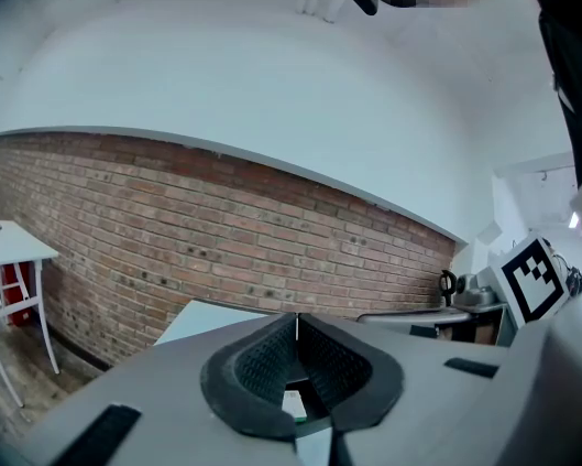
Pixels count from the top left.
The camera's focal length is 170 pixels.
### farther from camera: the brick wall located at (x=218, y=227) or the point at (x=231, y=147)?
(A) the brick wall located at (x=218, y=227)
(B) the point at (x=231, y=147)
A

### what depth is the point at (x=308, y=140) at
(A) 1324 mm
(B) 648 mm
B

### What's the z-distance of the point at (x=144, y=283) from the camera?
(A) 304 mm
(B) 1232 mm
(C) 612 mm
C

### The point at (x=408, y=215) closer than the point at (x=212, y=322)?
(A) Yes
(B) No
B

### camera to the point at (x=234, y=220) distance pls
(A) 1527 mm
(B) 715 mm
B

